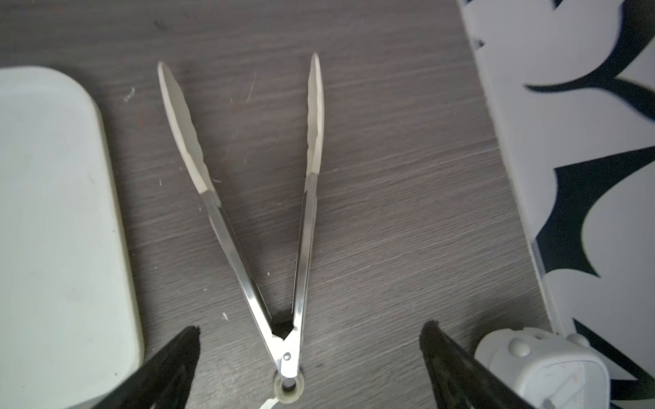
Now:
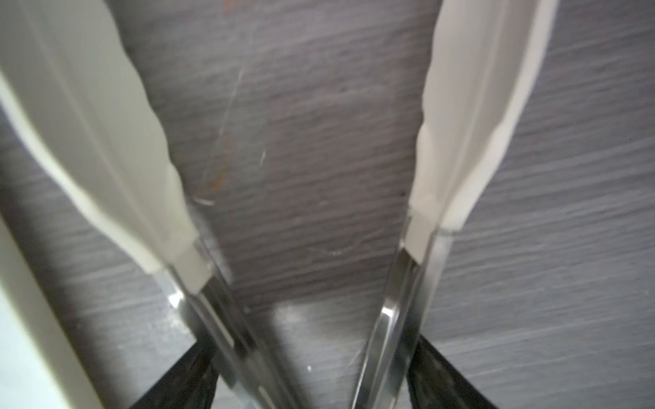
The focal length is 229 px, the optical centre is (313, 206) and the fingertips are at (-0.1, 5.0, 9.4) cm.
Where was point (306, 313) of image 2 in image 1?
[265, 238]
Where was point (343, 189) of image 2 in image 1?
[279, 175]
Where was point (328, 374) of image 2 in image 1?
[279, 277]
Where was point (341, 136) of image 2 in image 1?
[278, 153]
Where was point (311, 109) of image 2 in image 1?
[265, 143]
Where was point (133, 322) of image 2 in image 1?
[167, 249]
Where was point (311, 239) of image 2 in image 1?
[266, 197]
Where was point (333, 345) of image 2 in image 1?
[280, 257]
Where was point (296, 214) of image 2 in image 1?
[258, 186]
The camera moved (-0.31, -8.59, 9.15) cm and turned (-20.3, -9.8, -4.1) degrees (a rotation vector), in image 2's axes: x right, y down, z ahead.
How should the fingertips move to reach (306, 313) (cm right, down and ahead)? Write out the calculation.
Match in image 1: (265, 238)
Lens distortion: small
With the camera's turn undone = (265, 238) rotated by (20.3, 9.8, 4.1) degrees = (306, 154)
Disparity in y = 154 - 313 = -159 px
Pixels from centre = 154 - 206 = -52 px
Depth = (focal length * move down - pixels from centre * move ahead) / disparity = (229 * (-8.59) - (-52) * 9.15) / (-159) = (-1967.11 - (-475.8)) / (-159) = -1491.31 / (-159) = 9.4 cm
Right of the camera: about -0.3 cm
Down from the camera: about 4.1 cm
From the fingertips = (right, down, depth) - fingertips = (-0.3, 4.1, 9.4) - (-0.1, 5.0, 9.4) = (-0.2, -0.9, 0.0) cm
Between the fingers? yes
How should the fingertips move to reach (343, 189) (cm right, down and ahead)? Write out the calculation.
Match in image 1: (279, 175)
Lens distortion: small
With the camera's turn undone = (279, 175) rotated by (20.3, 9.8, 4.1) degrees = (323, 84)
Disparity in y = 84 - 189 = -105 px
Pixels from centre = 84 - 206 = -122 px
Depth = (focal length * move down - pixels from centre * move ahead) / disparity = (229 * (-8.59) - (-122) * 9.15) / (-105) = (-1967.11 - (-1116.3)) / (-105) = -850.81 / (-105) = 8.1 cm
Right of the camera = (x - centre x) * depth / focal length = (343 - 313) * 8.1 / 229 = 1.1 cm
Down from the camera = (y - centre y) * depth / focal length = (189 - 206) * 8.1 / 229 = -0.6 cm
From the fingertips = (right, down, depth) - fingertips = (1.1, -0.6, 8.1) - (-0.1, 5.0, 9.4) = (1.2, -5.6, -1.3) cm
Between the fingers? no
